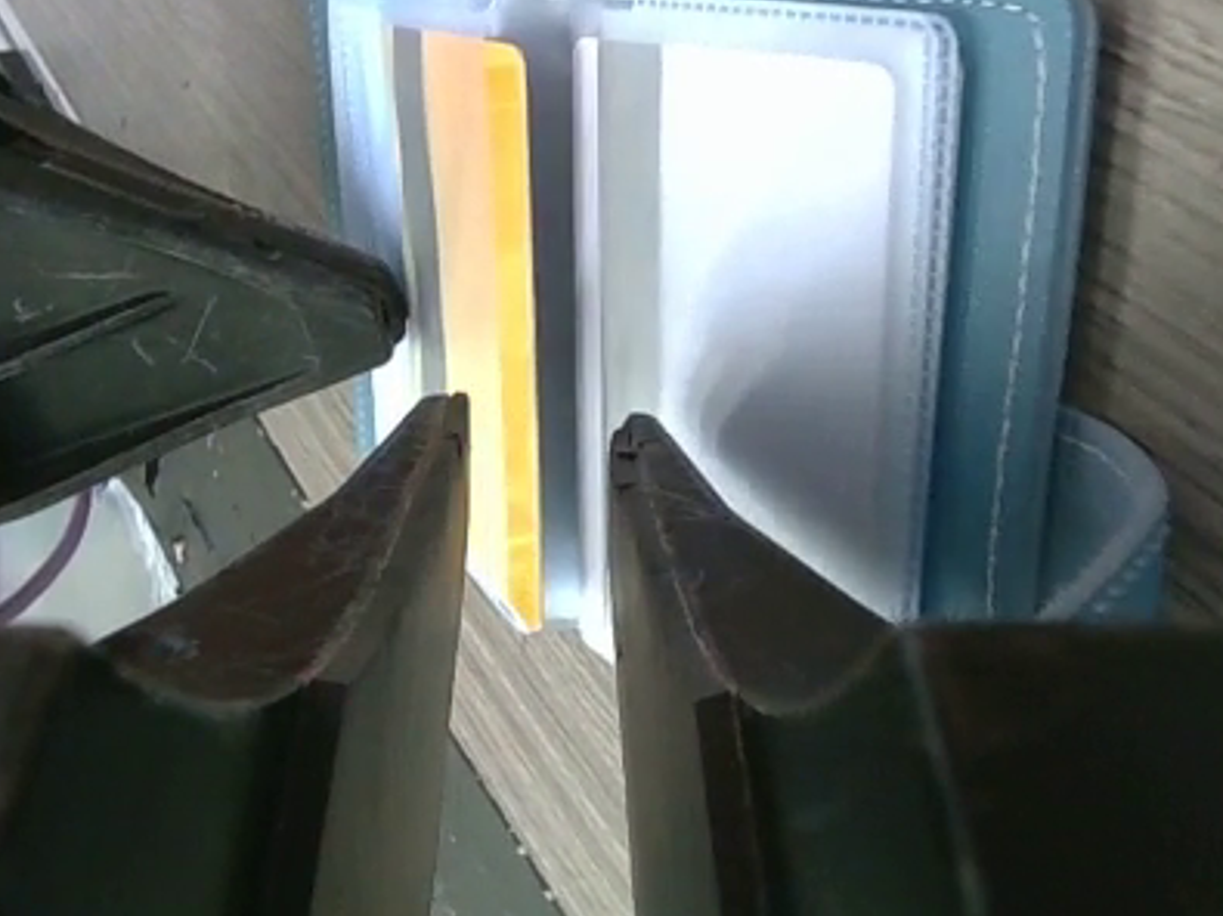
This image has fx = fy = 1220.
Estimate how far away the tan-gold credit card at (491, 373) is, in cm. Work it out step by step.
Real size ~ 8.3 cm
Edge pixels: (472, 38), (505, 601)
Size in the image = sqrt((505 - 472)**2 + (601 - 38)**2) = 564 px
Depth = focal length * real size / size in the image = 1220 * 8.3 / 564 = 18.0 cm
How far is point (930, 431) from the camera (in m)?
0.12
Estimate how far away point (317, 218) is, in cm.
26.2
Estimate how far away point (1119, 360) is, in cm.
11.2
